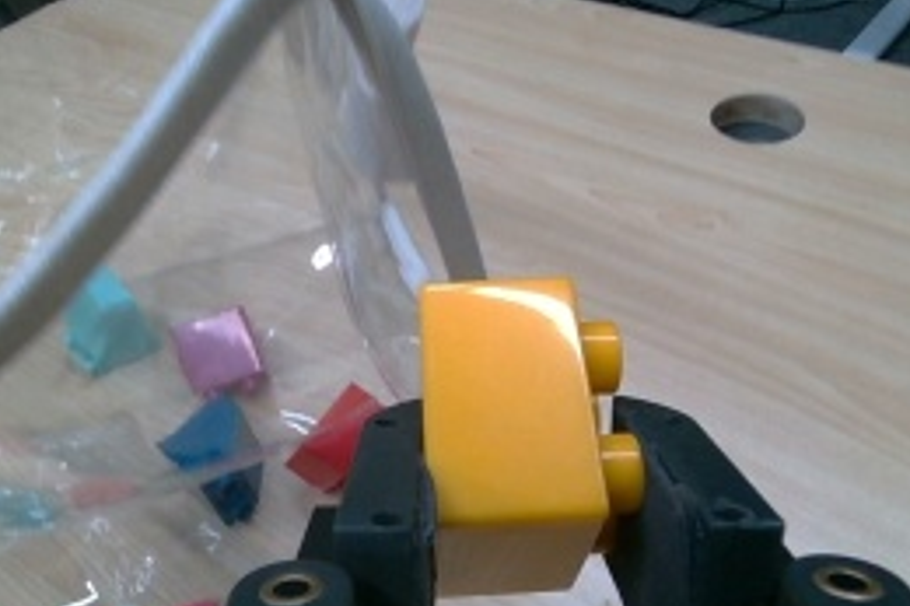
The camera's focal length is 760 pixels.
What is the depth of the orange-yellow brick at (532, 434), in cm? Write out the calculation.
Real span ≈ 2.1 cm
Edge pixels: (423, 444), (598, 428)
Span in the image = √((598 - 423)² + (444 - 428)²) = 176 px
Depth = focal length × real span / span in the image = 760 × 2.1 / 176 = 9.1 cm
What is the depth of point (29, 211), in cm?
43.1
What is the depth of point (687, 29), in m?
0.482
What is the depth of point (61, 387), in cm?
34.2
